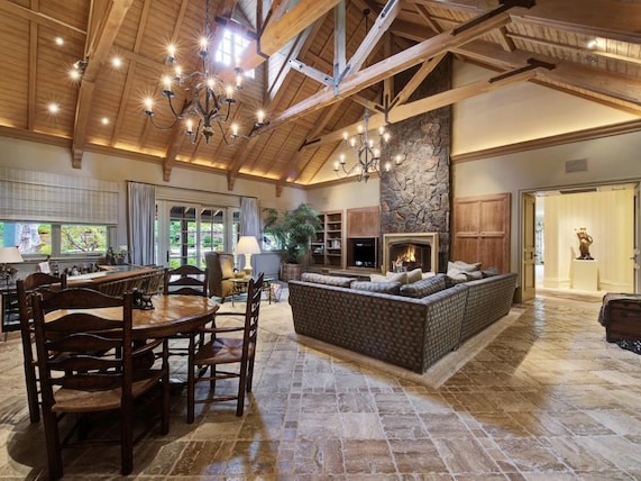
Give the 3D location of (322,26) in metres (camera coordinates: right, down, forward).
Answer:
(0.05, -4.72, 6.58)

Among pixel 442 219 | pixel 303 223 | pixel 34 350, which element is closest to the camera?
pixel 34 350

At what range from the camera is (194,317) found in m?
2.05

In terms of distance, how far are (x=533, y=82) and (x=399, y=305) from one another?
19.7ft

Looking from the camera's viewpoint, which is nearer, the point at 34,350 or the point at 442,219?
the point at 34,350

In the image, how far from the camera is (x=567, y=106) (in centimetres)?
557

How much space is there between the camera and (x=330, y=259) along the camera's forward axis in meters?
9.82

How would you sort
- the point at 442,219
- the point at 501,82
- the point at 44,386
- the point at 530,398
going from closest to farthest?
the point at 44,386
the point at 530,398
the point at 501,82
the point at 442,219

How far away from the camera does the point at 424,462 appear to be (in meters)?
1.75

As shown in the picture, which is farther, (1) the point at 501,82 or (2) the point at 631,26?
(1) the point at 501,82

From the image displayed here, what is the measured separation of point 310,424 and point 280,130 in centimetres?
768

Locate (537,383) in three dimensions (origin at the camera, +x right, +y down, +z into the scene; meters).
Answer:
(1.97, 1.30, 2.69)

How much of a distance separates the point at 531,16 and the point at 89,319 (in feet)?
15.9

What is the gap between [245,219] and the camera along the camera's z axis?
877cm

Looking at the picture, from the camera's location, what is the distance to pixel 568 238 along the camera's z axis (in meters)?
8.12

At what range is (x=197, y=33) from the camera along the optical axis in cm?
563

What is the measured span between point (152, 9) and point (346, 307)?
5.79 metres

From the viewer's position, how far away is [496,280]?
13.9 ft

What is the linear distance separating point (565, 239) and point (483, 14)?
712 cm

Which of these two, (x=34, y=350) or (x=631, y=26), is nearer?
(x=631, y=26)

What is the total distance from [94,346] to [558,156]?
7.39 metres

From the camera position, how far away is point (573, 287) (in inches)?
299

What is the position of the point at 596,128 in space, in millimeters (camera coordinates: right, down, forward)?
(4859, -1964, 5185)
